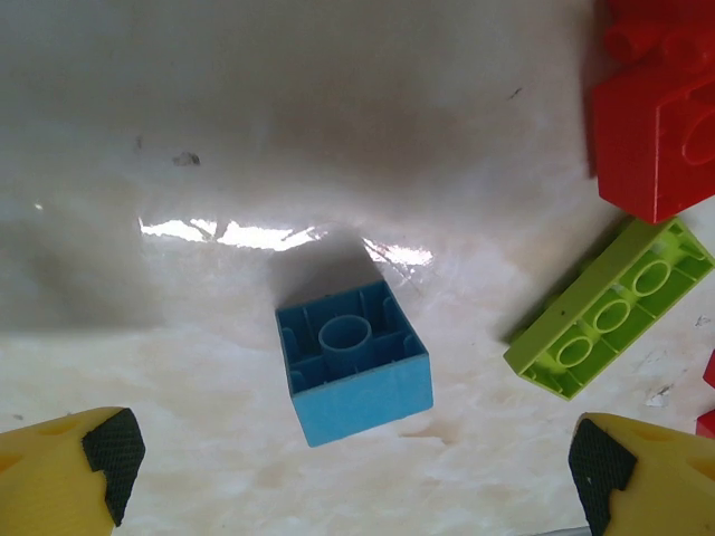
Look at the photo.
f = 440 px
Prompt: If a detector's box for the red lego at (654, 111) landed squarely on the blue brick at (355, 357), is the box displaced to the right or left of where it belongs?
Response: Left

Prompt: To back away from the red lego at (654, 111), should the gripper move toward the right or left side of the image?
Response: Left

